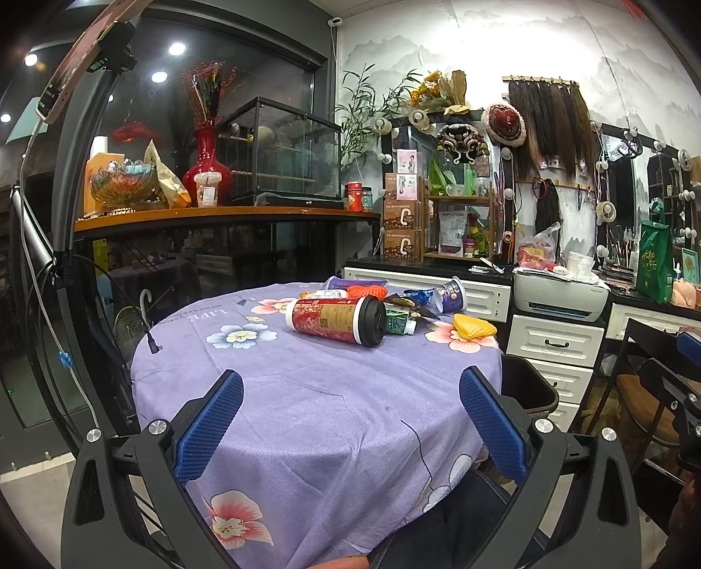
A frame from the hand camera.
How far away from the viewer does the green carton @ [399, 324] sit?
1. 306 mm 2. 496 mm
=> 2
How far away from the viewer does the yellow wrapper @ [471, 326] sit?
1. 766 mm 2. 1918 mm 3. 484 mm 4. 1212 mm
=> 3
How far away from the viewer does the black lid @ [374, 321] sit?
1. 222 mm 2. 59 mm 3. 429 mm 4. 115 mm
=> 3
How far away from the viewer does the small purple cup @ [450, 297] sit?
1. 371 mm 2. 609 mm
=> 2
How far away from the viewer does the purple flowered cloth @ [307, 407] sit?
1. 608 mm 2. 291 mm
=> 2
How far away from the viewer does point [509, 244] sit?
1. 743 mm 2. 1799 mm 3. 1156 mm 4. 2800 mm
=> 3
